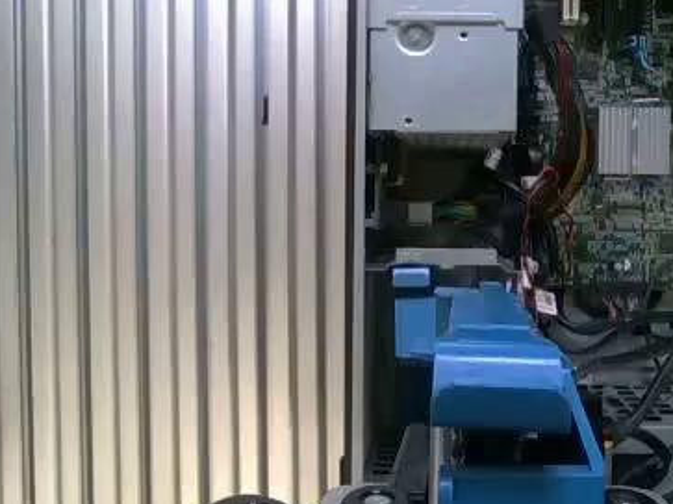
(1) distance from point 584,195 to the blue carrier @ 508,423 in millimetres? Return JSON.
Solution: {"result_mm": 362}
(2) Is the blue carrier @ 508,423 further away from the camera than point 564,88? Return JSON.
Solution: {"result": false}
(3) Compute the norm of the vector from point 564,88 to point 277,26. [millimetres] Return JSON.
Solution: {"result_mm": 193}
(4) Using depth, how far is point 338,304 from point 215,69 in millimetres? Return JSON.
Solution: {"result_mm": 169}
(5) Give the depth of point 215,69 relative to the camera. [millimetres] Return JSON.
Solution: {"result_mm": 475}
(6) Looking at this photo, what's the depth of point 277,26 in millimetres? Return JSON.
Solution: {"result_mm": 469}
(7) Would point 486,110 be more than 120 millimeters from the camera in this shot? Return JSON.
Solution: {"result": true}
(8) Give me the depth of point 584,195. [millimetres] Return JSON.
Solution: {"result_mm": 436}
